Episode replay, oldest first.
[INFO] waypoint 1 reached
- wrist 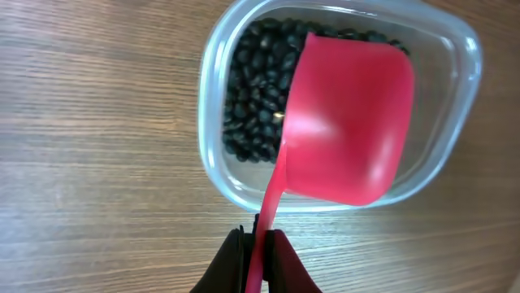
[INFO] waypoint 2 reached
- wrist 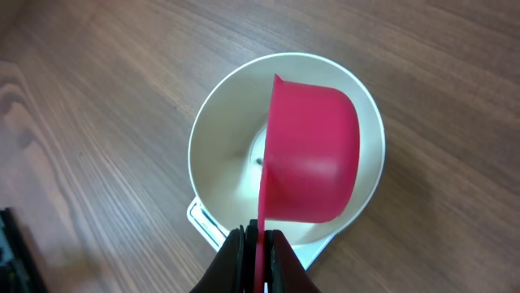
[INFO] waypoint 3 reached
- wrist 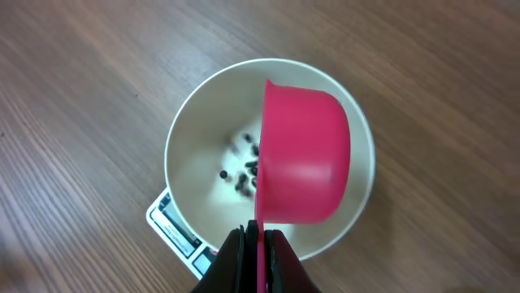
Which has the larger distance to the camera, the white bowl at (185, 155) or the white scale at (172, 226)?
white scale

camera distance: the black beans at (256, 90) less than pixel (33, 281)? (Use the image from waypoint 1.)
Yes

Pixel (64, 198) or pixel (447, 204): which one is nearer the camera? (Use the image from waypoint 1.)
pixel (64, 198)

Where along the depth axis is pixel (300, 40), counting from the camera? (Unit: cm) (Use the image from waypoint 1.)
15.8

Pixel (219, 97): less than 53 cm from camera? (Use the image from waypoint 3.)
Yes

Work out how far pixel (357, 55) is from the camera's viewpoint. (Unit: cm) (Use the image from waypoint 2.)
32.0

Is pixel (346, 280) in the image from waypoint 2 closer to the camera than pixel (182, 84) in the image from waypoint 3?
Yes

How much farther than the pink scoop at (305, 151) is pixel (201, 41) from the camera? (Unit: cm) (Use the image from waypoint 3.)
23.0

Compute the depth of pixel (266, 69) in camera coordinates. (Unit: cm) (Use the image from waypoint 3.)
23.7

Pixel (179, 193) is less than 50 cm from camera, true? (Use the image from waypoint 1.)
Yes

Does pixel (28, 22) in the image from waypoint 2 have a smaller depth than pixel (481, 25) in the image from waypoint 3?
No

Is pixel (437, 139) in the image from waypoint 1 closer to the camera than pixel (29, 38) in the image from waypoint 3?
Yes

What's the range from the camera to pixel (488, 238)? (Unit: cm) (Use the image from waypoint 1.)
37.8

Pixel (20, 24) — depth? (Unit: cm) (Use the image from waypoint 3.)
40.1

